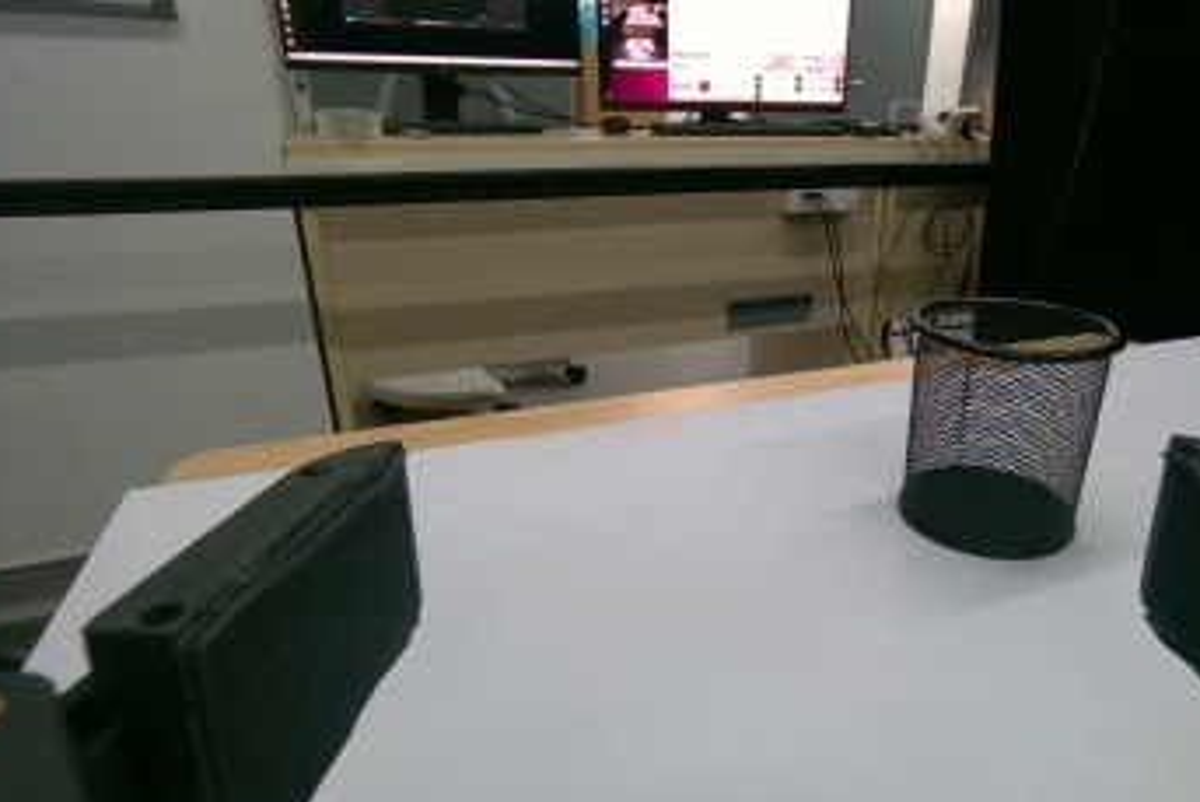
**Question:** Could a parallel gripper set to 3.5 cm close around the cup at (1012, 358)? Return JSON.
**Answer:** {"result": false}

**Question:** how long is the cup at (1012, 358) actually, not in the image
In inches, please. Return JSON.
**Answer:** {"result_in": 5.0}

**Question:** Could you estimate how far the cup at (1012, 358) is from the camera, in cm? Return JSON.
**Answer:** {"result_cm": 30.3}

